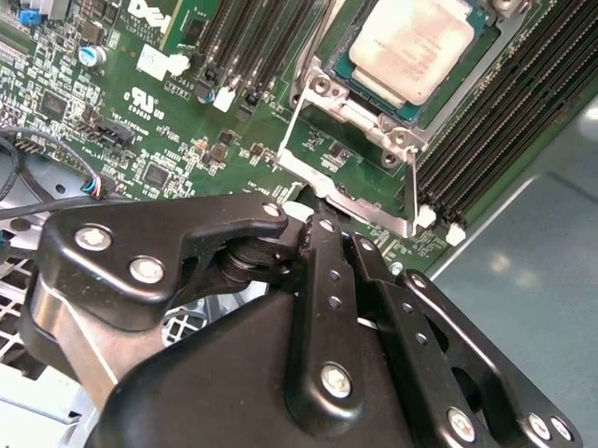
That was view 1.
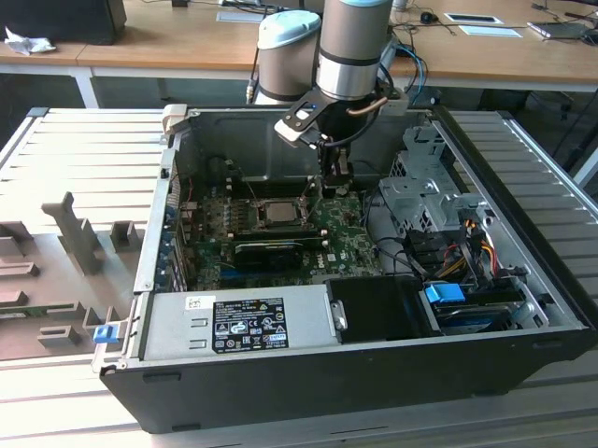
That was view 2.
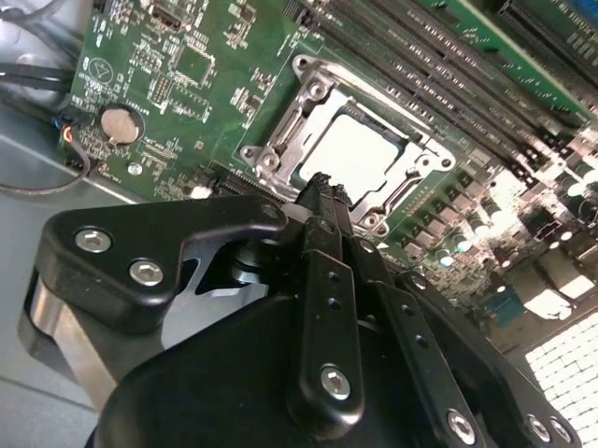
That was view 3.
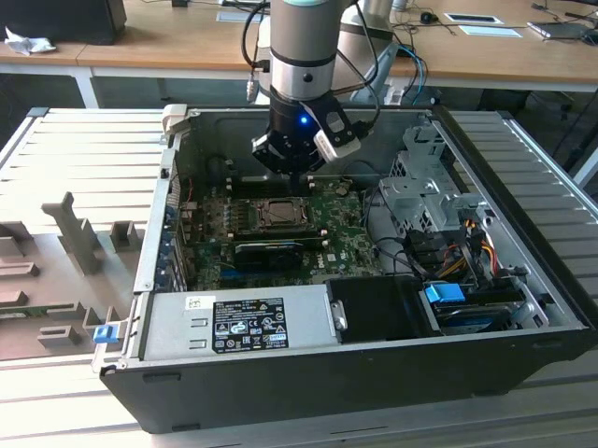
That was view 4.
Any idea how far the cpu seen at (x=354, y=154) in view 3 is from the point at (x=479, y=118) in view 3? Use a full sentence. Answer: The estimated distance from the point at (x=479, y=118) in view 3 to the cpu seen at (x=354, y=154) in view 3 is 6.5 cm.
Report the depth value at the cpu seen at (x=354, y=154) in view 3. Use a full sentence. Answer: The depth at the cpu seen at (x=354, y=154) in view 3 is 19.6 cm.
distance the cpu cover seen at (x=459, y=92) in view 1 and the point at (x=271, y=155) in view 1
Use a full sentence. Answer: The segment joining the cpu cover seen at (x=459, y=92) in view 1 and the point at (x=271, y=155) in view 1 has a length of 9.6 cm.
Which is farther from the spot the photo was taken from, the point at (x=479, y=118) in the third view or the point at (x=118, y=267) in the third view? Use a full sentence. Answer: Between the point at (x=479, y=118) in the third view and the point at (x=118, y=267) in the third view, the one lying at greater depth is the point at (x=479, y=118) in the third view.
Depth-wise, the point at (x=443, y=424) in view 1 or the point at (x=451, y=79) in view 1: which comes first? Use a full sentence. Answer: Between the point at (x=443, y=424) in view 1 and the point at (x=451, y=79) in view 1, the one that comes first in depth is the point at (x=443, y=424) in view 1.
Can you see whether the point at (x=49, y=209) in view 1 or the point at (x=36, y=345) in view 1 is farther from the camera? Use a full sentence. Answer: When the point at (x=49, y=209) in view 1 and the point at (x=36, y=345) in view 1 are compared by camera distance, the farther is the point at (x=49, y=209) in view 1.
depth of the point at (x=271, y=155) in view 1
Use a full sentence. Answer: From where the picture was taken, the point at (x=271, y=155) in view 1 is about 19.3 cm away.
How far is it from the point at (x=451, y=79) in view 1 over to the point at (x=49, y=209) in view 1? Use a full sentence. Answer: As the crow flies, the point at (x=451, y=79) in view 1 to the point at (x=49, y=209) in view 1 is 21.0 cm.
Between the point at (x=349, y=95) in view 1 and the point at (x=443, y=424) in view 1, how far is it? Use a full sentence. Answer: The real-world distance between the point at (x=443, y=424) in view 1 and the point at (x=349, y=95) in view 1 is approximately 14.5 cm.
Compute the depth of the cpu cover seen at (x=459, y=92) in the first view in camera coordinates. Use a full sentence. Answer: The cpu cover seen at (x=459, y=92) in the first view is at a depth of 17.4 cm.
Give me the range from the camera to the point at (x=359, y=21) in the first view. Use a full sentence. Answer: As far as I can tell, the point at (x=359, y=21) in the first view is 15.9 cm from the camera.
